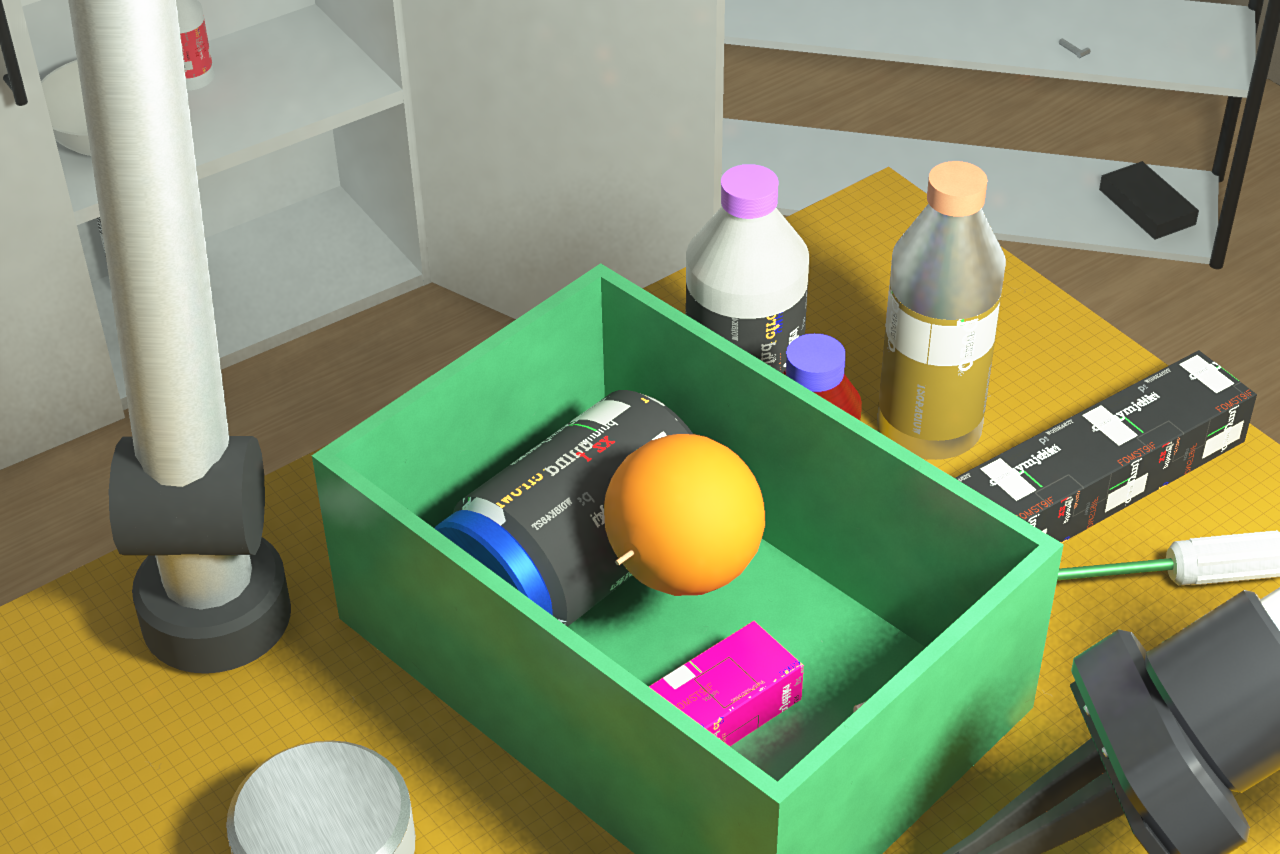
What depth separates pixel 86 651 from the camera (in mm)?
1091

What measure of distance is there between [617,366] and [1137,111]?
5.359 feet

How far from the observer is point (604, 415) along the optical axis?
3.578 ft

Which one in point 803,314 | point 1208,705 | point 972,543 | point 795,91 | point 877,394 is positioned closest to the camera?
point 1208,705

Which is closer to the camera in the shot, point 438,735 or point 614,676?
point 614,676

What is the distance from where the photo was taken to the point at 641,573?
1.019 meters

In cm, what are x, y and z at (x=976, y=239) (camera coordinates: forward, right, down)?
(109.5, 17.5, -9.7)

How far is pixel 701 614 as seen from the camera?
110.0 centimetres

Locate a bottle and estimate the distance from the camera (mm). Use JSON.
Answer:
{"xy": [942, 319], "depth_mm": 1113}

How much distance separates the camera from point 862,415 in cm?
121.2

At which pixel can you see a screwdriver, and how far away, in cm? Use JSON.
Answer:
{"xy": [1202, 560], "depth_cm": 109.7}

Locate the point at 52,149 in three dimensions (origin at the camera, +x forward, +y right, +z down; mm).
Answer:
(1988, -554, -262)

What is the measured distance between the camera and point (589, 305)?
1.122 metres

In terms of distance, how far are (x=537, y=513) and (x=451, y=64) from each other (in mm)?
1190

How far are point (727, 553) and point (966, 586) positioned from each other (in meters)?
0.122

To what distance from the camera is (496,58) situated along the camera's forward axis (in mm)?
2104

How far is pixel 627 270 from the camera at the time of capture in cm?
218.3

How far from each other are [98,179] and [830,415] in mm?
365

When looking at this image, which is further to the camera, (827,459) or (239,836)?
(827,459)
